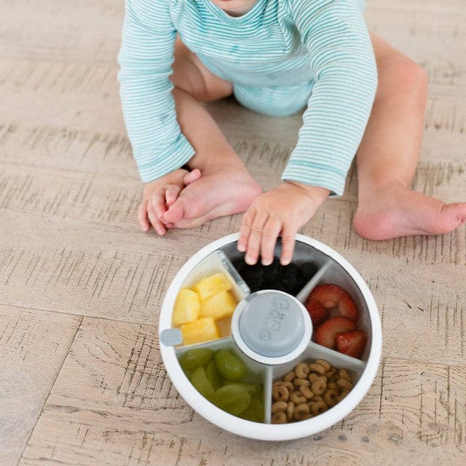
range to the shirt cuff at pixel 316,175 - 91.8 centimeters
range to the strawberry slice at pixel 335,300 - 90.8 centimeters
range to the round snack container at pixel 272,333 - 85.9 centimeters
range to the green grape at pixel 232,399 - 85.0 centimeters
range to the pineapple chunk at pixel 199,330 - 89.0 centimeters
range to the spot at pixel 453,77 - 125.4 centimeters
